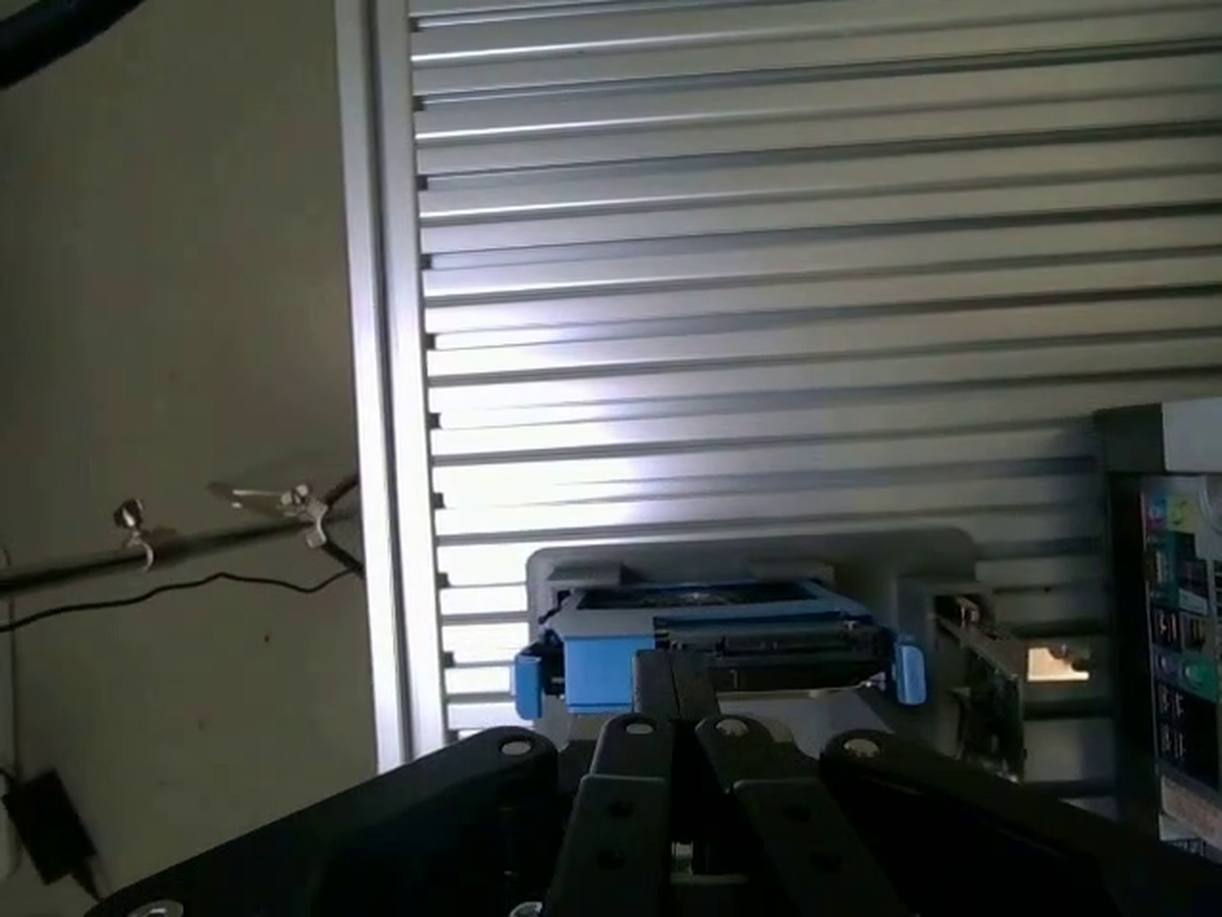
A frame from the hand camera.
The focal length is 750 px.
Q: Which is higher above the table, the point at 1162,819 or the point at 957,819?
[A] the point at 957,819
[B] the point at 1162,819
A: [A] the point at 957,819
